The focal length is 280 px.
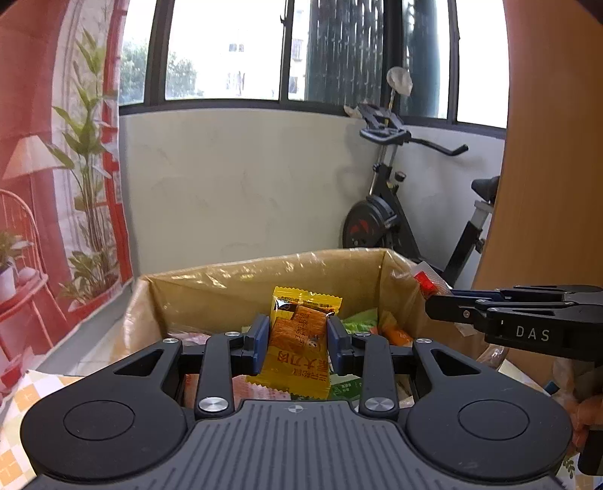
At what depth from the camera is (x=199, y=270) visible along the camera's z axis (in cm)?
27.8

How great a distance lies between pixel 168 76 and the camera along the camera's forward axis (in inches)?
47.67

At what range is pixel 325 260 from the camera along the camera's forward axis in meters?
0.319

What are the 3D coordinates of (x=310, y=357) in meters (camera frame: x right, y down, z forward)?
(0.007, 0.052, 0.137)

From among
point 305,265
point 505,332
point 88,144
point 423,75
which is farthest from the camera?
point 423,75

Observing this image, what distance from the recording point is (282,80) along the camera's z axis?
141.9 centimetres

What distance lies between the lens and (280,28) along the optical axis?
4.194 feet

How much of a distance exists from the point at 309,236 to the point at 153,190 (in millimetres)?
948

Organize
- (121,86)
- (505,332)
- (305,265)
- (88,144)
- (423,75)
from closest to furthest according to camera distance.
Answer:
(505,332), (305,265), (88,144), (121,86), (423,75)

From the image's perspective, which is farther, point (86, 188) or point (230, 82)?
point (230, 82)

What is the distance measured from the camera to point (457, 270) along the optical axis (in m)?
0.929

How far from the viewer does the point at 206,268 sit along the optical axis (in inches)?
11.01

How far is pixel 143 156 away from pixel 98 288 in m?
0.689

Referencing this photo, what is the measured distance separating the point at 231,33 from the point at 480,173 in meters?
1.503

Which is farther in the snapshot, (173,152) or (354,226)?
(354,226)

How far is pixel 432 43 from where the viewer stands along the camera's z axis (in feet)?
4.092

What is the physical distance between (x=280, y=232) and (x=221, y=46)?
3.862 feet

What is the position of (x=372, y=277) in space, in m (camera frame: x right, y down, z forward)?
(0.092, 0.028, 0.337)

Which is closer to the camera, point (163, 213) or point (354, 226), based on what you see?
point (163, 213)

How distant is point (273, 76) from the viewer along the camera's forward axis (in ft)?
4.611

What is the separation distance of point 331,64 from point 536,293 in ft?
5.962

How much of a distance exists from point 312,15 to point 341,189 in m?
1.189

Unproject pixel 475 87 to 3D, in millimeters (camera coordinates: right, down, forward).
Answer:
(923, -871, 1051)
